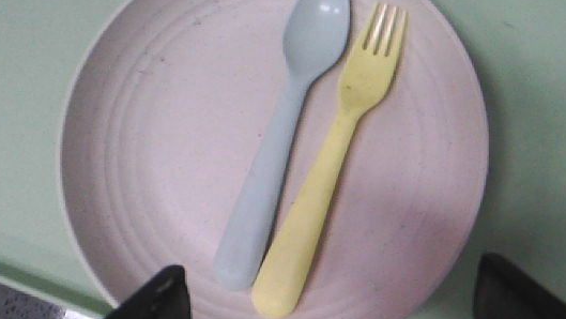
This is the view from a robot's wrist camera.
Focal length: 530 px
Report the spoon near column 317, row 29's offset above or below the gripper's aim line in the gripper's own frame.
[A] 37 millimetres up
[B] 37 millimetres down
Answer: A
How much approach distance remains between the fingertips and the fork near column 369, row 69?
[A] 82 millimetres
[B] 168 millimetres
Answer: B
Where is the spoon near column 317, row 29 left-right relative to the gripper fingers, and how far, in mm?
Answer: 11 millimetres to the left
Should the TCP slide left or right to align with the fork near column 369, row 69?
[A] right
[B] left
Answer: A
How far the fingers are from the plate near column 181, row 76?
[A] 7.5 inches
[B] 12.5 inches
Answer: A
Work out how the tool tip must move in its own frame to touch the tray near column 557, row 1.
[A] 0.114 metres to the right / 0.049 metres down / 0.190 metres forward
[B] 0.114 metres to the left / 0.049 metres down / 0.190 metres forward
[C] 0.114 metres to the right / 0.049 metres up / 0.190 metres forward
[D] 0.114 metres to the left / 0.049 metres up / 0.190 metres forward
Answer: C
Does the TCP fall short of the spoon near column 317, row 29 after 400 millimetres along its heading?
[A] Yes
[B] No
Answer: B
